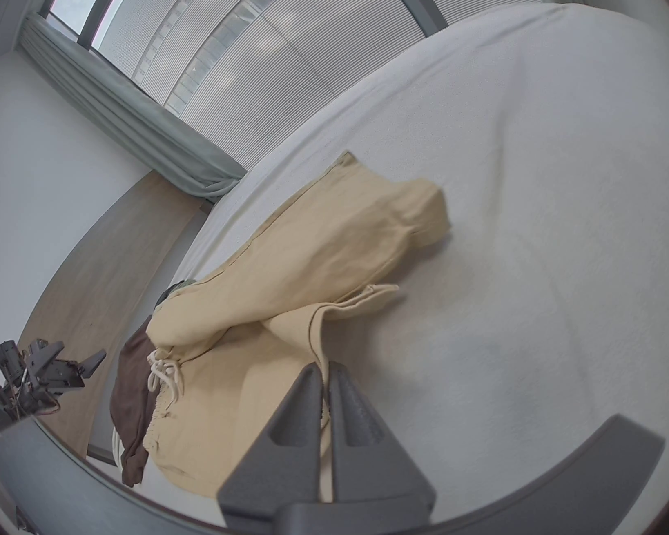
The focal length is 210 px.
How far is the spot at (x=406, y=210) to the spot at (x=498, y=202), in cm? 6 cm
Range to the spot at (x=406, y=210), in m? 0.10 m
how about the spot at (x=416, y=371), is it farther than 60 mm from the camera Yes
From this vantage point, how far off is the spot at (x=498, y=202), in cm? 10 cm
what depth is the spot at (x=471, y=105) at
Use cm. 16 cm
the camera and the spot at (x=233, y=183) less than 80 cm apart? No
